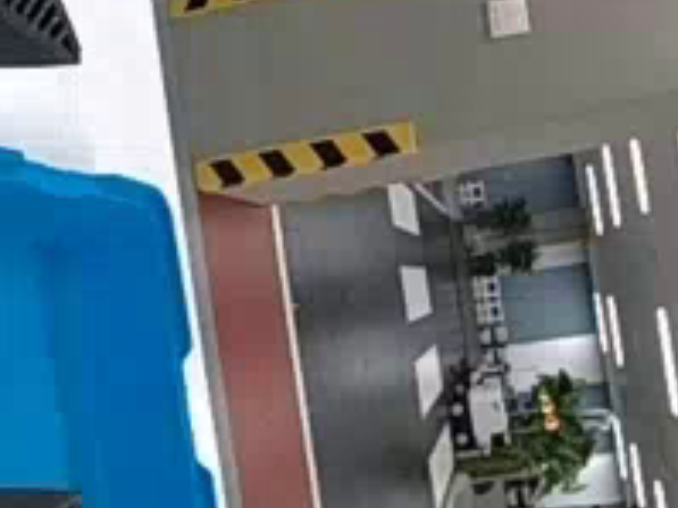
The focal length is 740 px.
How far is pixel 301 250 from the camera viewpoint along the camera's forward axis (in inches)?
156.43

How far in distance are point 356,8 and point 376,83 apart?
274mm

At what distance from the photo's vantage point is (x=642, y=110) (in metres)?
2.49

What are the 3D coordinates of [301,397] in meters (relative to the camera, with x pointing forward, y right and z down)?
(3.564, -0.180, 0.692)

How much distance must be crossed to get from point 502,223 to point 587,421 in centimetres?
291.9

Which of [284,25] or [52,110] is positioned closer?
[52,110]

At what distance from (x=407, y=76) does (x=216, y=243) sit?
3.203 feet

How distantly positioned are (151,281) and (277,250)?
10.076 ft

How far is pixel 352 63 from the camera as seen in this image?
2.54m

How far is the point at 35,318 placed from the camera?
49.9cm

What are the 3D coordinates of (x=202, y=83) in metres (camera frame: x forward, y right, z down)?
(2.669, -0.486, -0.609)

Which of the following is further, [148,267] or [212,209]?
[212,209]

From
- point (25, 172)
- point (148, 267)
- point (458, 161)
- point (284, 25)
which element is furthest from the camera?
point (458, 161)

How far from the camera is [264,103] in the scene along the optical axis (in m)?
2.61

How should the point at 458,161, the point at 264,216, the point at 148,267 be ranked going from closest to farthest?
the point at 148,267, the point at 458,161, the point at 264,216

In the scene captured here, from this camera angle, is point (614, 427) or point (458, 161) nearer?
point (458, 161)

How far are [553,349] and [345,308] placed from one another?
6121 mm

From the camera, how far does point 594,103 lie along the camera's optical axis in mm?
2338

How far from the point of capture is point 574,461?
29.930 ft

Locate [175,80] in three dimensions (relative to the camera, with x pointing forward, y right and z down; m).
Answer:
(2.660, -0.582, -0.619)

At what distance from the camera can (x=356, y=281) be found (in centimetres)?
516.8

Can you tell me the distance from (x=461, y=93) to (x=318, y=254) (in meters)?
2.02

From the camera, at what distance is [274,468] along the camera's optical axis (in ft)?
10.11
